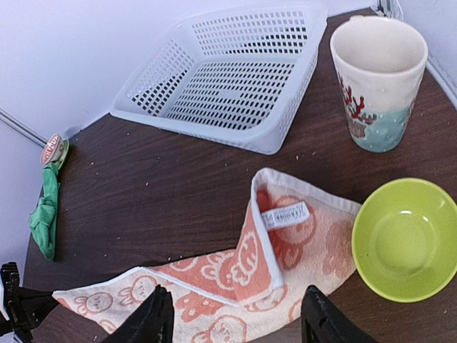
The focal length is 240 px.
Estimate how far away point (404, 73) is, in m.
0.14
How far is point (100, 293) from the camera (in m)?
0.31
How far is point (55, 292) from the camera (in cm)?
28.9
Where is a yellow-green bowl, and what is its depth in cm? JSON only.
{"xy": [405, 225], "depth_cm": 20.4}
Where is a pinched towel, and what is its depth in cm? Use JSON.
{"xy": [238, 294], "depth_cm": 23.4}
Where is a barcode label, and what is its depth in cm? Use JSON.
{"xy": [293, 214], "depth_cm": 21.7}
